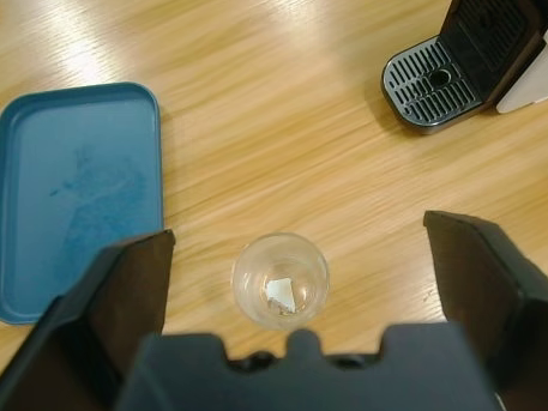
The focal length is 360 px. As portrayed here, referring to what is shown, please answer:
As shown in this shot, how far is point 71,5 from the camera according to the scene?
457 mm

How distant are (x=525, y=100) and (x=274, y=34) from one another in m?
0.265

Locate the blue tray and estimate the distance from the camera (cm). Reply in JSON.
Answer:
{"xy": [72, 192], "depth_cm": 38.2}

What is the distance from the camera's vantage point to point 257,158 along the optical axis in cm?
37.4

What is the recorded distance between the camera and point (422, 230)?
33.4cm

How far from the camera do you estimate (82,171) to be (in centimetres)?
38.7

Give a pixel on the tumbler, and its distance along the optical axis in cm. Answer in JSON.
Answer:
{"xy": [279, 282], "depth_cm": 33.2}

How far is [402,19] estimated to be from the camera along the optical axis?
40.8cm

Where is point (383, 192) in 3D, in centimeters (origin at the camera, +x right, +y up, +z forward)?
(10.8, 1.3, 35.0)

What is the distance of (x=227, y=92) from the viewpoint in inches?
15.80

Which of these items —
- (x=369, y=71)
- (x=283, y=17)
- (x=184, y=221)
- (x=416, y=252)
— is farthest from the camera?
(x=283, y=17)

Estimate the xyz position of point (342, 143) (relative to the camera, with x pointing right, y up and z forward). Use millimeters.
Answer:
(70, 62, 370)

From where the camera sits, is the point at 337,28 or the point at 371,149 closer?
the point at 371,149

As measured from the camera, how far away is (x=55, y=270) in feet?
1.172

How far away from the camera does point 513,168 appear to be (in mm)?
344

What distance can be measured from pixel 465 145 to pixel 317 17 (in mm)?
212

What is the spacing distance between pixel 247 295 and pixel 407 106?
0.771 ft

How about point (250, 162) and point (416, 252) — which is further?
point (250, 162)

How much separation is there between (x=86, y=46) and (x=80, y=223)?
205mm
